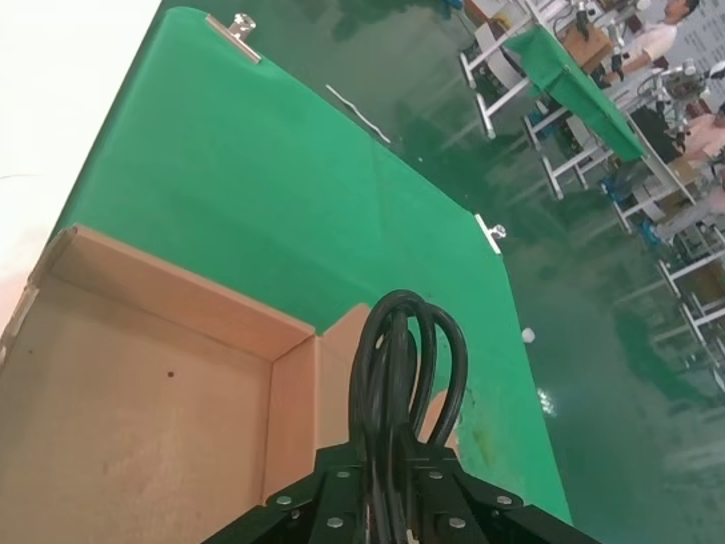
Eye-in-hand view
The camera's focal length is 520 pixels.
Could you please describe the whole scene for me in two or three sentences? A black gripper holds a looped bundle of black cable beside an open, empty cardboard box on a green-covered surface. Metal clips are fastened along the edge of the green covering. In the background, people and workstations with metal frames stand on a shiny green floor.
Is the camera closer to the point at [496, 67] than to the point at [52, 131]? No
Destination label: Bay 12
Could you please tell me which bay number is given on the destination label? Bay 12
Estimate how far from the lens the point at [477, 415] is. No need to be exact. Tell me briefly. 55 cm.
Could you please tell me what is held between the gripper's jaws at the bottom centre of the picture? It is a looped bundle of black cable.
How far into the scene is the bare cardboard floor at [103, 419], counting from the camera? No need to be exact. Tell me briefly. I'd estimate 29 cm.
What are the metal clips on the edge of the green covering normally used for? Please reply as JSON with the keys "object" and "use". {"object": "metal clips", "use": "holding sheets or coverings in place"}
